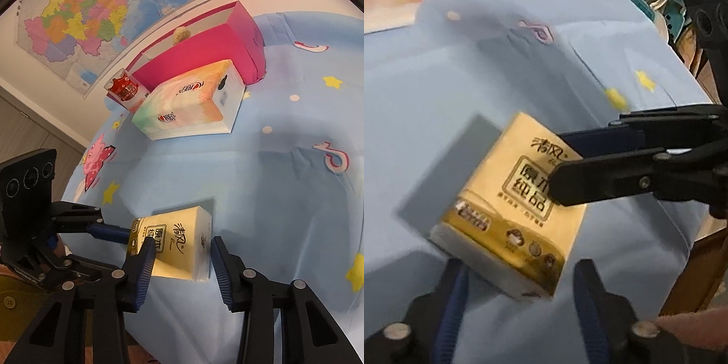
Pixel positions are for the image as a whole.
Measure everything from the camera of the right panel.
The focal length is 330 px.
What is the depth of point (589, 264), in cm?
11.2
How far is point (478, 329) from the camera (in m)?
0.123
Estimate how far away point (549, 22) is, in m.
0.249
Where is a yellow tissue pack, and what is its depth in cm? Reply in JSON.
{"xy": [515, 218], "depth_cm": 12.7}
